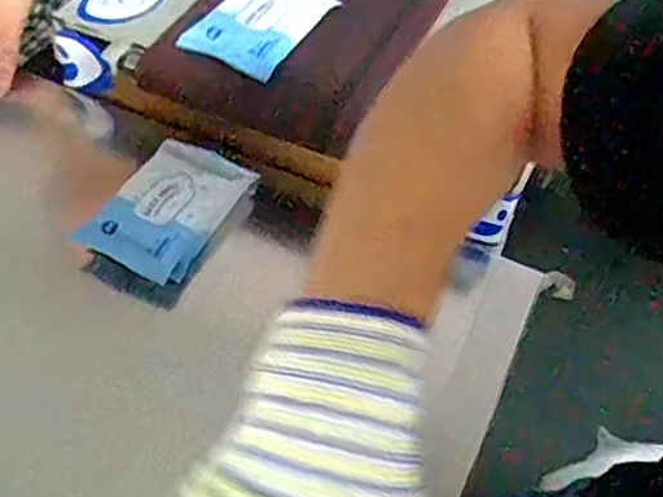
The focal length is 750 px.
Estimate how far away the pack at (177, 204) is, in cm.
62.5
